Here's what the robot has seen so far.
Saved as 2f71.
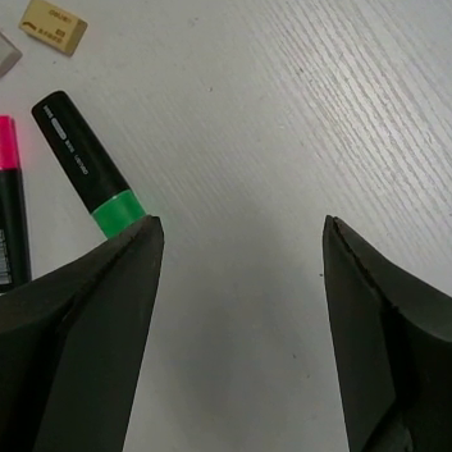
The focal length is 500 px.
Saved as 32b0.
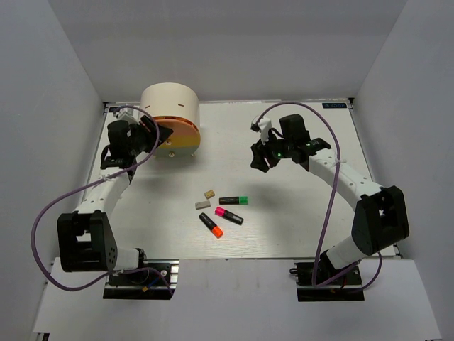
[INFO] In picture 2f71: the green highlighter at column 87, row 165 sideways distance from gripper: Left by 9 centimeters
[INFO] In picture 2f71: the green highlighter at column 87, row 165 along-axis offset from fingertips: 10 centimeters
